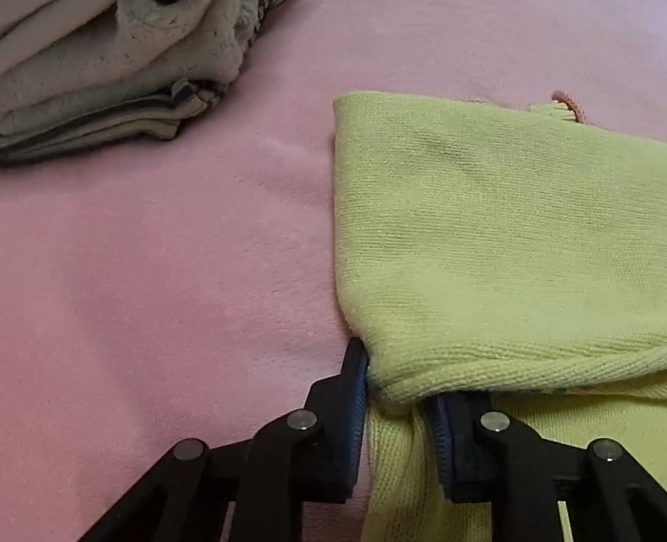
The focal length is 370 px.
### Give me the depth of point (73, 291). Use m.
0.144

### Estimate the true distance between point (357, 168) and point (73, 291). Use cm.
14.2

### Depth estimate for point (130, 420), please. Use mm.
117

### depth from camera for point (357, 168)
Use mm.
137

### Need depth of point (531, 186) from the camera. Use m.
0.126

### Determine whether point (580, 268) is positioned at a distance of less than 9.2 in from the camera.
Yep.

